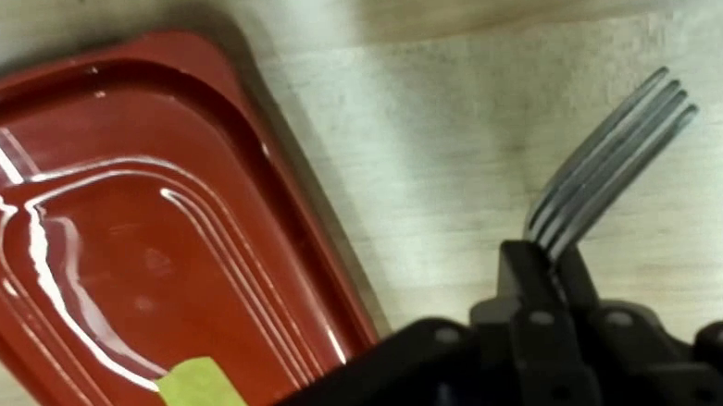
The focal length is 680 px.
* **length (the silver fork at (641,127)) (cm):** 4.9
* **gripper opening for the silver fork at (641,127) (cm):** 1.5
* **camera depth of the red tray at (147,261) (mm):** 190
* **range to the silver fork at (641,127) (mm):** 156
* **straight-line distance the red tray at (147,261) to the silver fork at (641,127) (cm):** 13.6
